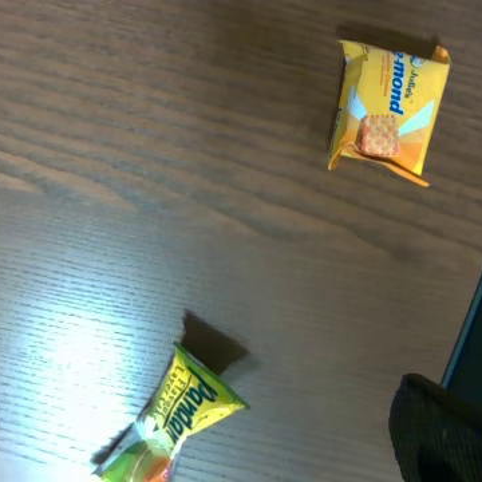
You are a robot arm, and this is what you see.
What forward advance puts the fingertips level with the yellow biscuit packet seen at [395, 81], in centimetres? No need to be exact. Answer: 17
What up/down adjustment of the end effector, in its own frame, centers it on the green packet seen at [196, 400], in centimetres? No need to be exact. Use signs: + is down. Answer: +12
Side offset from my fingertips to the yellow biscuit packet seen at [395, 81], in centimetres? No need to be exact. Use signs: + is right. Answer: +11
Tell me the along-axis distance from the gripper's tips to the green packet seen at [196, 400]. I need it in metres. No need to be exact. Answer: 0.11
